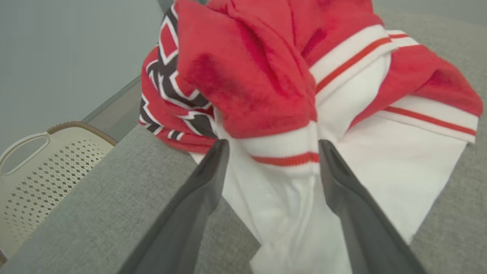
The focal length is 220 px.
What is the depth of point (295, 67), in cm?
7.8
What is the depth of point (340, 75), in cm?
10.6
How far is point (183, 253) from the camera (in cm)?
6.1
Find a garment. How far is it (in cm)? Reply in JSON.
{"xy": [293, 74], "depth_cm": 7.7}
